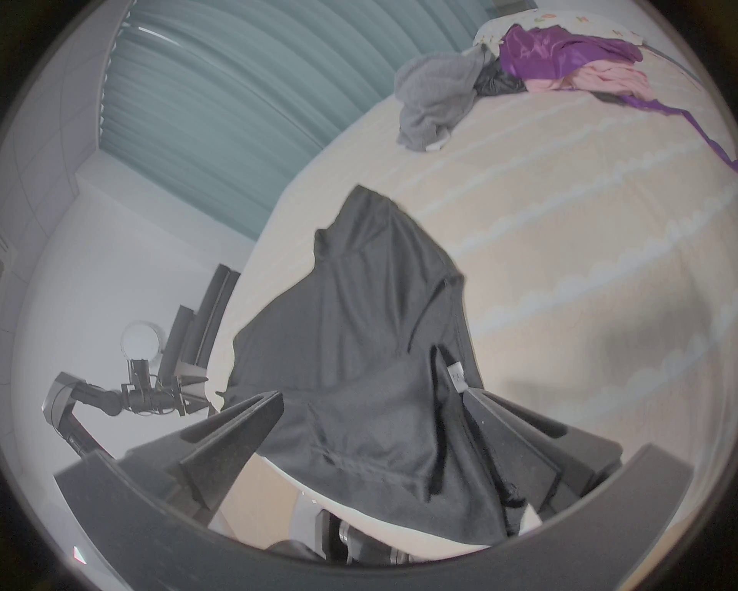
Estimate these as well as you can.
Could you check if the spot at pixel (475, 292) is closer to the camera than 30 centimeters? yes
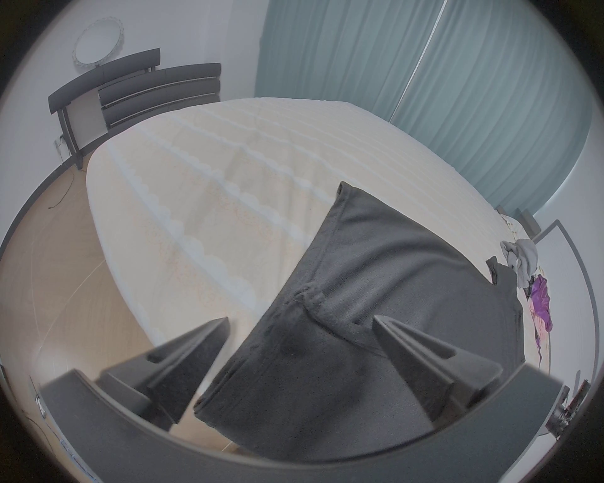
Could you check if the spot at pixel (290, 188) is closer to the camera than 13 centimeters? no
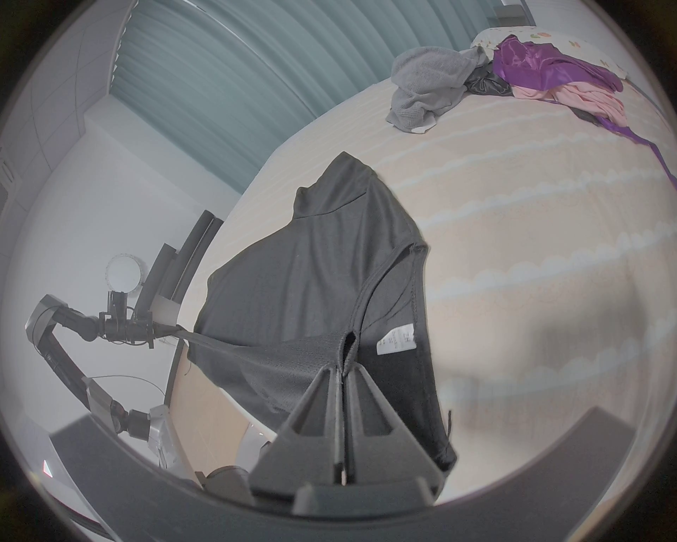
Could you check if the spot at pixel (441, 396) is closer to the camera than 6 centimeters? no
